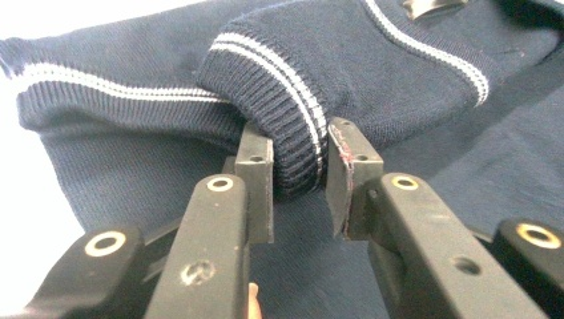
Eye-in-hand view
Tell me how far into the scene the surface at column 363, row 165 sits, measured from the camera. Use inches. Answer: Approximately 3.3 inches.
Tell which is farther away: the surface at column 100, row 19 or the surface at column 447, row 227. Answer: The farther one is the surface at column 100, row 19.
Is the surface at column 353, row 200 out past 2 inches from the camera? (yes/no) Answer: yes
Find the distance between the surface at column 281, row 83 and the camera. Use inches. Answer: Estimated at 4.1 inches.
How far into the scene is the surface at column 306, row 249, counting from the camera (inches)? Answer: 6.3 inches.
